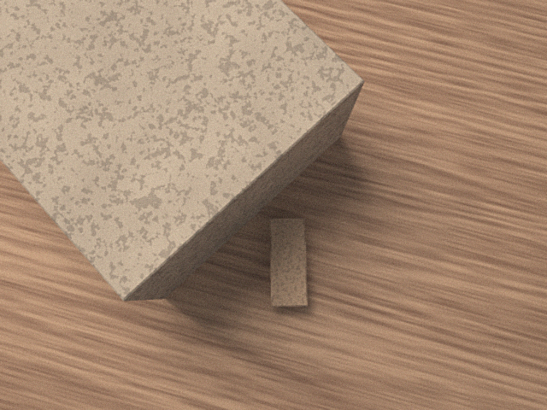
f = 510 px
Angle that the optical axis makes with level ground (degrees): 80
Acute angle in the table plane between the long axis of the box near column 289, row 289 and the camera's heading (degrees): 1
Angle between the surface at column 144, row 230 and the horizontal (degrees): 0
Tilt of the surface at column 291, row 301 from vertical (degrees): 88
